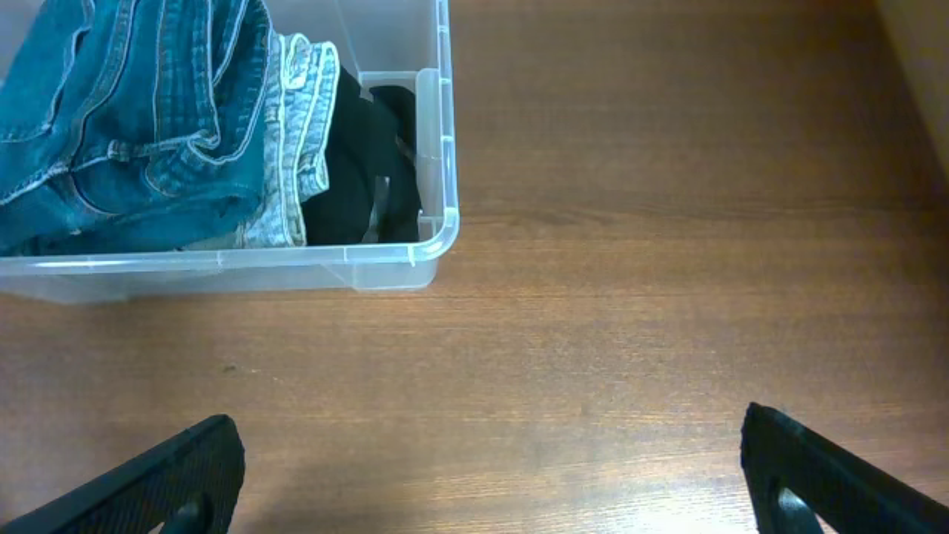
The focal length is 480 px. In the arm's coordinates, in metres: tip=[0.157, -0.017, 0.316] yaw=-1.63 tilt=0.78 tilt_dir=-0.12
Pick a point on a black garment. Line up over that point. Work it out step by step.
Black garment: pixel (371, 146)
Where the gripper would land: (448, 441)
Error right in the picture: about -0.068 m
Error up in the picture: about 0.224 m
Picture right, in the arm's axes = (cos(yaw), sin(yaw)) = (cos(-1.63), sin(-1.63)) = (-0.059, -0.998)
Picture up, in the arm's axes = (-sin(yaw), cos(yaw)) = (0.998, -0.059)
Move = error right * picture right + error up * picture up = -0.068 * (-0.059, -0.998) + 0.224 * (0.998, -0.059) = (0.228, 0.055) m
Goal = tip + move = (0.157, -0.017) + (0.228, 0.055) = (0.385, 0.038) m
Length of the move = sqrt(0.228^2 + 0.055^2) = 0.235 m
Already lined up (within 0.02 m)? 0.235 >= 0.02, so no
